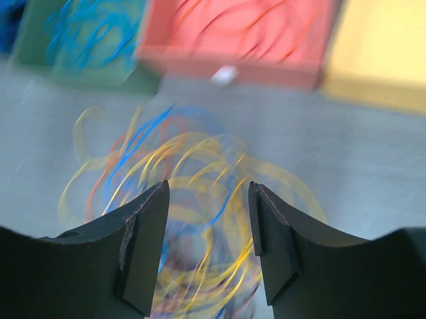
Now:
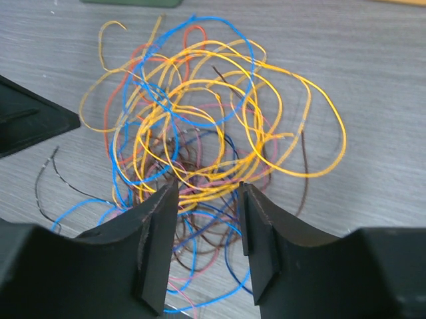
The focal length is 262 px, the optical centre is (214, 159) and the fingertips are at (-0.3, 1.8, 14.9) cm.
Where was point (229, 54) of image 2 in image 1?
[210, 145]
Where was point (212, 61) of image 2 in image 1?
[193, 153]
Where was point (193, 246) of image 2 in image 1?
out of view
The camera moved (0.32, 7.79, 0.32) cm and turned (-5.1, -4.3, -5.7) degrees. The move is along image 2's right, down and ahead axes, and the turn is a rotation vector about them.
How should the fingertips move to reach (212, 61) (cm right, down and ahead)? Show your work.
In image 1: (193, 153)
Lens distortion: small
With the camera's turn undone = (193, 153) rotated by (5.1, 4.3, 5.7) degrees = (214, 129)
Parallax in y = 129 - 61 = 68 px
Pixels from centre = 129 - 159 = -30 px
Depth = (focal length * move down - pixels from centre * move ahead) / parallax = (262 * 7.79 - (-30) * 0.32) / 68 = (2040.98 - (-9.6)) / 68 = 2050.58 / 68 = 30.2 cm
Right of the camera = (x - centre x) * depth / focal length = (212 - 214) * 30.2 / 262 = -0.2 cm
Down from the camera = (y - centre y) * depth / focal length = (61 - 159) * 30.2 / 262 = -11.3 cm
From the fingertips = (right, down, depth) - fingertips = (-0.2, -11.3, 30.2) - (-0.3, 1.8, 14.9) = (0.1, -13.1, 15.3) cm
Between the fingers? no
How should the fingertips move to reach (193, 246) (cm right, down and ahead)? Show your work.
In image 1: out of view, so can't triangulate
Depth ~ 27.3 cm
Right of the camera = (x - centre x) * depth / focal length = (193 - 214) * 27.3 / 262 = -2.2 cm
Down from the camera = (y - centre y) * depth / focal length = (246 - 159) * 27.3 / 262 = 9.1 cm
From the fingertips = (right, down, depth) - fingertips = (-2.2, 9.1, 27.3) - (-0.3, 1.8, 14.9) = (-1.9, 7.3, 12.4) cm
Between the fingers? no
